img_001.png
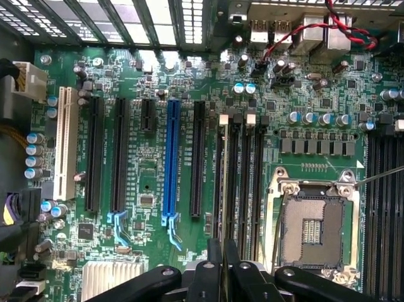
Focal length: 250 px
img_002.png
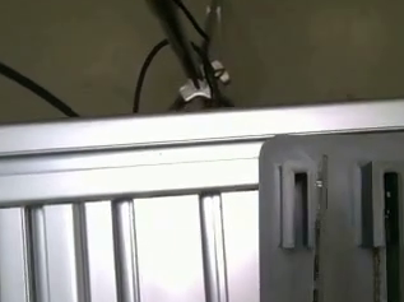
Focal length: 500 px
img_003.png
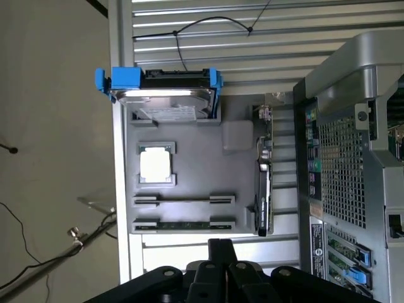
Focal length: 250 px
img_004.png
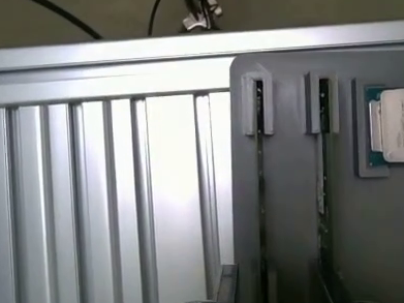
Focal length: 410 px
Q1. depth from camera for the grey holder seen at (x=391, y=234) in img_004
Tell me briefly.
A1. Approximately 23.4 centimetres.

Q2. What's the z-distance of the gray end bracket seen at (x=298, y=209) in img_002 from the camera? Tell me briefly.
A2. Roughly 19.6 centimetres from the viewpoint.

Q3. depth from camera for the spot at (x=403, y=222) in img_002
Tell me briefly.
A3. Approximately 18.6 centimetres.

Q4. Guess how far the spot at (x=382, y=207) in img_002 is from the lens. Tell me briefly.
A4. Maybe 19.2 centimetres.

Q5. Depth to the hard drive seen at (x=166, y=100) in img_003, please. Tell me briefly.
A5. Estimated at 24.5 centimetres.

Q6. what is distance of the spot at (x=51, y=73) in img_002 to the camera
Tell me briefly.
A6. Somewhere near 115.3 centimetres.

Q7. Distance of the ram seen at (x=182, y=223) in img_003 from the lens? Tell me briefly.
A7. About 36.3 centimetres from the camera.

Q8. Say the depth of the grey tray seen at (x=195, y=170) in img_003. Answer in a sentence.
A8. It's roughly 37.0 centimetres from the lens.

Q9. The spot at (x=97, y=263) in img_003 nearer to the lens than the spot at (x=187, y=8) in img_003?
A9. No

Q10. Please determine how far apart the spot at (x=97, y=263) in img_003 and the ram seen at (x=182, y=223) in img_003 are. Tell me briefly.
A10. 107.0 centimetres

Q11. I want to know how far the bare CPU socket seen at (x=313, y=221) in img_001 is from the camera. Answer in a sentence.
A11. Its depth is about 20.1 centimetres.

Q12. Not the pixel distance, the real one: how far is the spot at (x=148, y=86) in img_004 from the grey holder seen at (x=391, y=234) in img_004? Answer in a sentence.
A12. It's about 17.3 centimetres.

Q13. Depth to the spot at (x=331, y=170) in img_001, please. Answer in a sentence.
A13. I'd estimate 20.3 centimetres.

